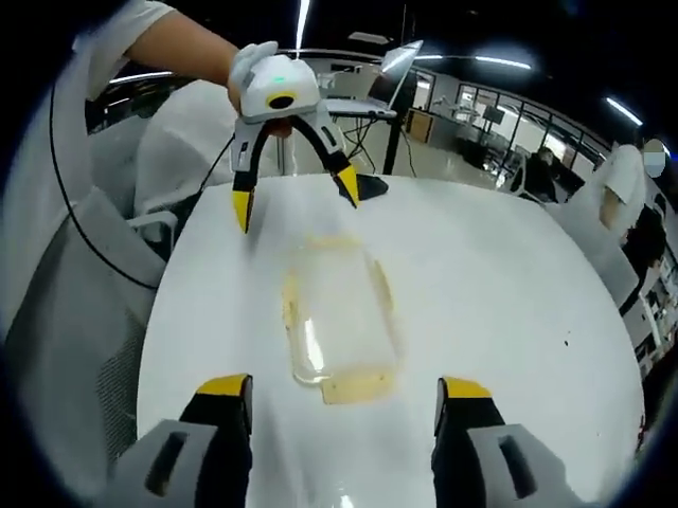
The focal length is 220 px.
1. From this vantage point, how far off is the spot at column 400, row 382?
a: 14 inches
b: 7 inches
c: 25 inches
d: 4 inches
b
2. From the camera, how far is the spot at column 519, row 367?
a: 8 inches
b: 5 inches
a
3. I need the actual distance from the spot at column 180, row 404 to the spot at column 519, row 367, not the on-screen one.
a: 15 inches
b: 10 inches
a
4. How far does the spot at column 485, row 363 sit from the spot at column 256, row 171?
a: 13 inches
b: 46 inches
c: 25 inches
a
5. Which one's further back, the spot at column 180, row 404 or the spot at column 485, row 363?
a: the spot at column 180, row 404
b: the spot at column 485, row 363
b
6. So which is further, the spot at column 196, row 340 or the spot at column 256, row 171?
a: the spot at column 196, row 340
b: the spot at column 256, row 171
b
